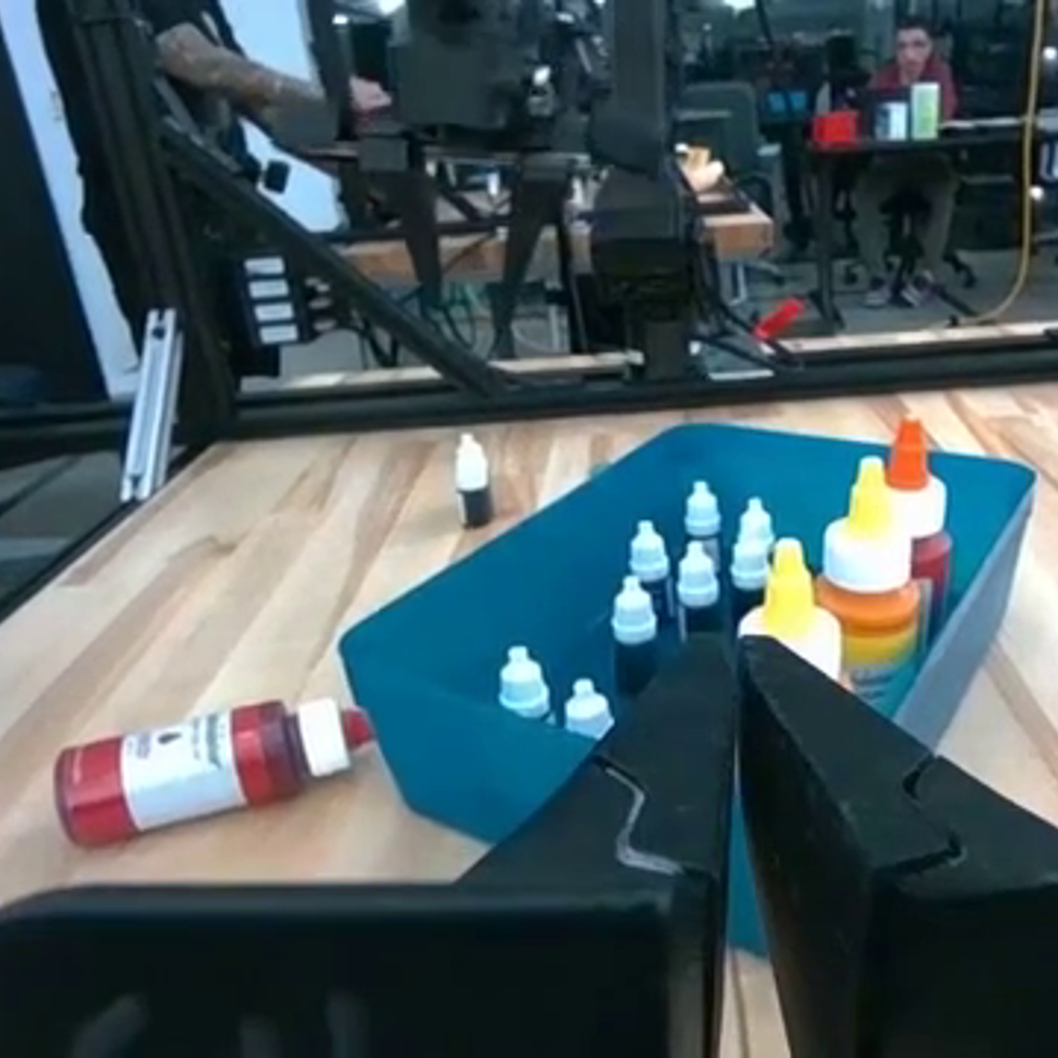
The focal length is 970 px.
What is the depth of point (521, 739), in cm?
28.6
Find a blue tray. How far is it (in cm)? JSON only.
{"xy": [480, 762], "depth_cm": 30.3}
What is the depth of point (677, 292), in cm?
72.8
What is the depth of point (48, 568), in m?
0.560
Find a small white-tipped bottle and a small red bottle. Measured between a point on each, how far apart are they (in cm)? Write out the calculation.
Small white-tipped bottle: at (586, 692), depth ≈ 32.5 cm
Small red bottle: at (163, 777), depth ≈ 33.0 cm
Gap across the image ≈ 14.9 cm
Depth gap = 33.0 - 32.5 = 0.5 cm
Distance = √(gap across the image² + depth gap²) = √(14.9² + 0.5²) = 14.9 cm
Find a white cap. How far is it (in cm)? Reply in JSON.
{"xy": [521, 677], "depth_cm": 34.4}
